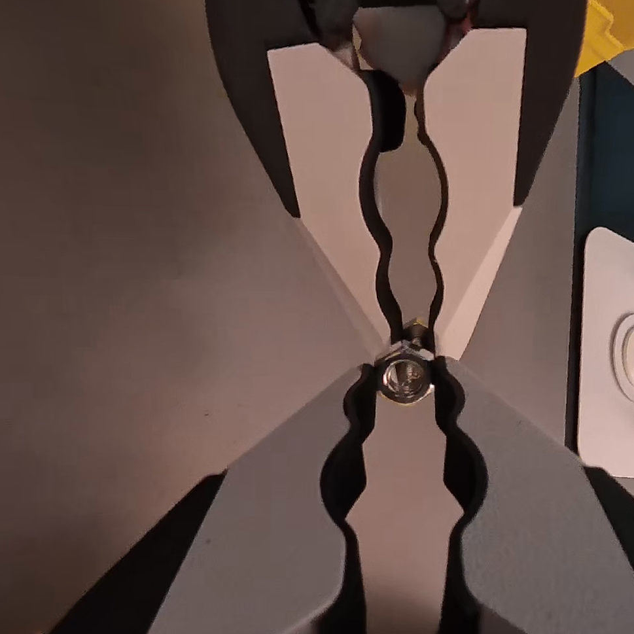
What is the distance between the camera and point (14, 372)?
25.9 cm

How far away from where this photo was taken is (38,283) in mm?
272

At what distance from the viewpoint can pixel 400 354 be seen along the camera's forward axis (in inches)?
5.69

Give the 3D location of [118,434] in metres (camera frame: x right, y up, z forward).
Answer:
(-0.092, -0.061, 0.269)

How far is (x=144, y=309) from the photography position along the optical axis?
0.946 ft

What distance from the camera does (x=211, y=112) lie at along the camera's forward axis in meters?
0.328

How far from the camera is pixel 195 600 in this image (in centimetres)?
7.0

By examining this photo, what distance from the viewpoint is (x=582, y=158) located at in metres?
0.476

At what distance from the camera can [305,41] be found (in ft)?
0.490

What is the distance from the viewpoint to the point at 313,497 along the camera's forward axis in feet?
0.283
